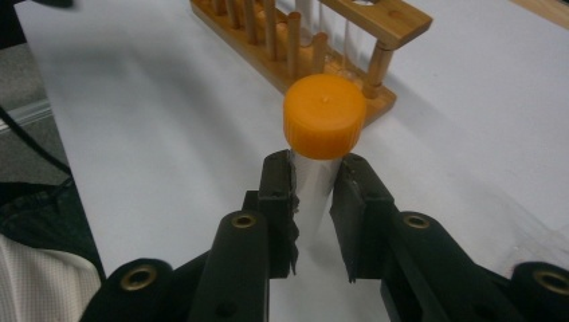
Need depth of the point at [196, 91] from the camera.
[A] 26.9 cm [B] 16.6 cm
[A]
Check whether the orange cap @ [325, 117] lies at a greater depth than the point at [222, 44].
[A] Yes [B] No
[B]
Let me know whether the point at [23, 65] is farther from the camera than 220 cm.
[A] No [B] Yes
[A]
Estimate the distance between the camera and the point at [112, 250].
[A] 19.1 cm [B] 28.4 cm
[A]
